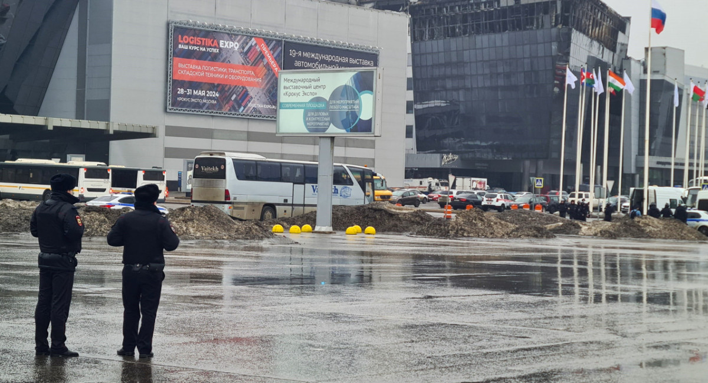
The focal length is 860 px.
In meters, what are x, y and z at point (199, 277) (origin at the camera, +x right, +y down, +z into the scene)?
(-2.87, 1.60, 15.88)

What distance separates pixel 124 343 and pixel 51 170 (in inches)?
2058

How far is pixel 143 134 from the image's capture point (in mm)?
73375

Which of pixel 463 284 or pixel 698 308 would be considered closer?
pixel 698 308

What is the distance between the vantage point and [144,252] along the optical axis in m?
8.29

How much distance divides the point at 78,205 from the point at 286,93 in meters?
12.8

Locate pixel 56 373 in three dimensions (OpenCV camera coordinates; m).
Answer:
(-2.57, 1.57, 7.37)

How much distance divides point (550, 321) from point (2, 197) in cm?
5289

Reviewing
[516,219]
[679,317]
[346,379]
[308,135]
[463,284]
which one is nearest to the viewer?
[346,379]

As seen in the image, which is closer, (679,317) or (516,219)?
(679,317)

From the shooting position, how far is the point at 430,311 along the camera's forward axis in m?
12.1

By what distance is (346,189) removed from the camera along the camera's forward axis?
47000 millimetres

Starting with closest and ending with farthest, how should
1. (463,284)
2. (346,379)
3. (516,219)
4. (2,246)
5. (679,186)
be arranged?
(346,379) < (463,284) < (2,246) < (516,219) < (679,186)

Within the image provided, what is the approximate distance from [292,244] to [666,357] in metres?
19.9

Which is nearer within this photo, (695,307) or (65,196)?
(65,196)

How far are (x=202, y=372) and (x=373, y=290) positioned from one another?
23.9 feet

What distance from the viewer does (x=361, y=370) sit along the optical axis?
786 cm

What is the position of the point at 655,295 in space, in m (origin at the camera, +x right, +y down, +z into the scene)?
(5.32, 1.83, 15.10)

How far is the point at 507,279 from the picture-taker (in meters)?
17.3

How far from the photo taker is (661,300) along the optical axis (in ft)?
46.7

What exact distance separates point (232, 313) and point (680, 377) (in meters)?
5.85

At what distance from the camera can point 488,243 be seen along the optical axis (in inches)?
1267

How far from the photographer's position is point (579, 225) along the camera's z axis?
42.3m
